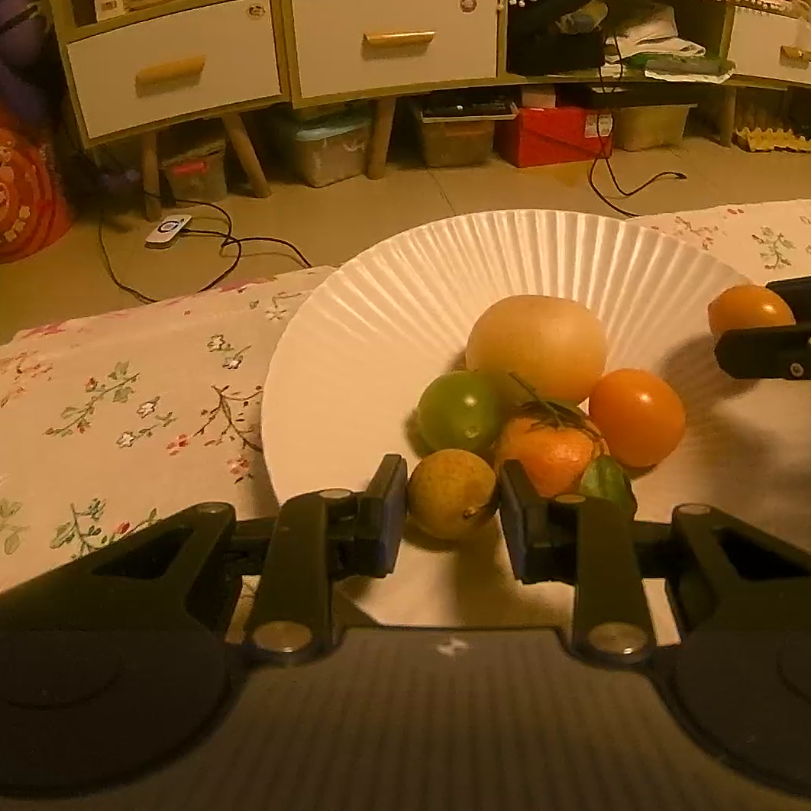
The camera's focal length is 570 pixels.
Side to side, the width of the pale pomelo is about 5.2 cm.
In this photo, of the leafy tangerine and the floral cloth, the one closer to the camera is the leafy tangerine.
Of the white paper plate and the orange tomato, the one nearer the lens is the orange tomato.
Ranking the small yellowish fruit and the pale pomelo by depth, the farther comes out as the pale pomelo.
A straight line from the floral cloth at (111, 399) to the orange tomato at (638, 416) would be 22.4 cm long.
